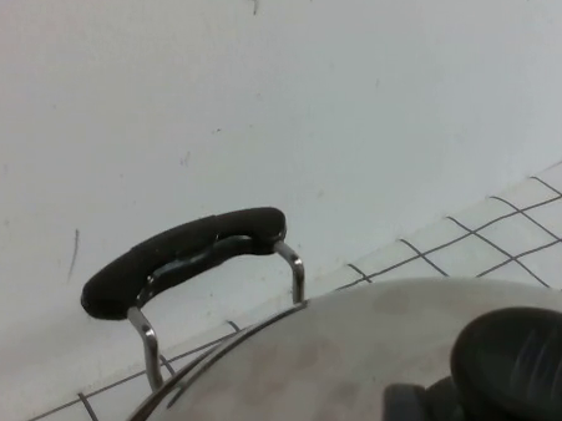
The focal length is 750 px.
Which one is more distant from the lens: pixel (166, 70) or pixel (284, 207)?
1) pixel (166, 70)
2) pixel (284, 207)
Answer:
2)
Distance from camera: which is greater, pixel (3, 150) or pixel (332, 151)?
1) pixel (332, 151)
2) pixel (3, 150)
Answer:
1)
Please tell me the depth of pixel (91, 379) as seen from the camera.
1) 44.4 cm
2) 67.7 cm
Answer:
1)
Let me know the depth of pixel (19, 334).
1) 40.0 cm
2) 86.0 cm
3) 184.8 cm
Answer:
1)
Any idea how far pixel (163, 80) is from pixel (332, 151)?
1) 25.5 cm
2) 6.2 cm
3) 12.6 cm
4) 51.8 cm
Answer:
3)
